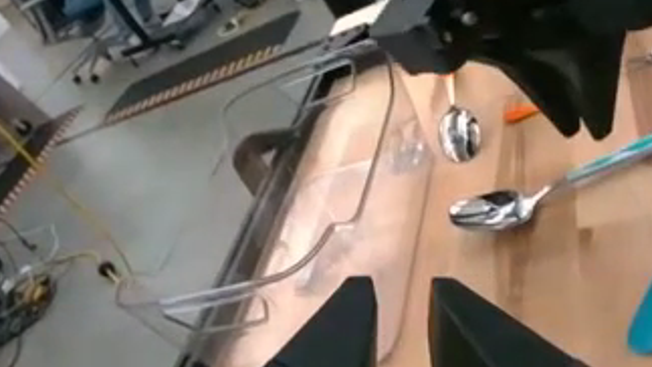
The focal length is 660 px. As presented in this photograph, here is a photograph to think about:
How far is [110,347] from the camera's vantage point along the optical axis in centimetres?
228.8

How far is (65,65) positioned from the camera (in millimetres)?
5547

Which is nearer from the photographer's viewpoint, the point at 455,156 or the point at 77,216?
the point at 455,156

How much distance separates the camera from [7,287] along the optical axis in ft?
9.90

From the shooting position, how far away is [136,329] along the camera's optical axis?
90.26 inches

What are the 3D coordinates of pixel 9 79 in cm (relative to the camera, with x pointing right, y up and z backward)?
(-234.3, 76.8, -488.4)

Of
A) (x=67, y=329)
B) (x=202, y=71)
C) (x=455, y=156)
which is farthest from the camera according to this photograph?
(x=202, y=71)

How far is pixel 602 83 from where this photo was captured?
335 millimetres

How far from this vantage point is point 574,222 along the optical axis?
0.42m

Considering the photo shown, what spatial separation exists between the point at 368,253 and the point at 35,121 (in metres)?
4.91

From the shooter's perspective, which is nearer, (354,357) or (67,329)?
(354,357)

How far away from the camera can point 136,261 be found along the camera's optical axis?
2.66 m

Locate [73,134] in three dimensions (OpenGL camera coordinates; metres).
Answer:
(-1.698, 0.332, -4.445)

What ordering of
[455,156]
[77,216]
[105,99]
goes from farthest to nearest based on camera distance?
1. [105,99]
2. [77,216]
3. [455,156]

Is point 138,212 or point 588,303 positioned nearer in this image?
point 588,303

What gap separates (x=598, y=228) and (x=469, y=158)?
0.14m

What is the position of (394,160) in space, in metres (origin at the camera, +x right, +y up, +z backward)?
(0.061, 0.020, -0.579)

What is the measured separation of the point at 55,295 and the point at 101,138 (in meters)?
1.47

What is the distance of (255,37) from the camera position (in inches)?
156.89

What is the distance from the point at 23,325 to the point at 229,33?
231.9 centimetres

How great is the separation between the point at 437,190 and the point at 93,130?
4.11 metres

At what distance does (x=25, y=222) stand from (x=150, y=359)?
1890 mm

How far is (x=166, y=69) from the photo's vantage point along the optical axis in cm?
446.8
